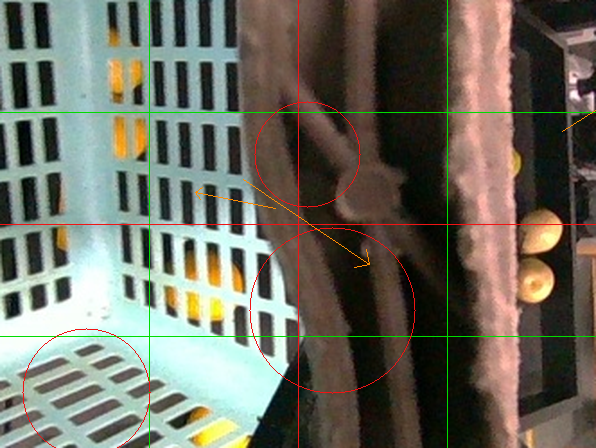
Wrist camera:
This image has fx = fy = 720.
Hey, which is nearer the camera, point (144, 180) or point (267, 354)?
point (267, 354)
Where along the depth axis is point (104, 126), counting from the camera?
0.347 m
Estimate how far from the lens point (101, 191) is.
0.359 m
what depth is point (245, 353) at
0.325 m
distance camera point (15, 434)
0.298 m
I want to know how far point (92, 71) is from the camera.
0.342 m
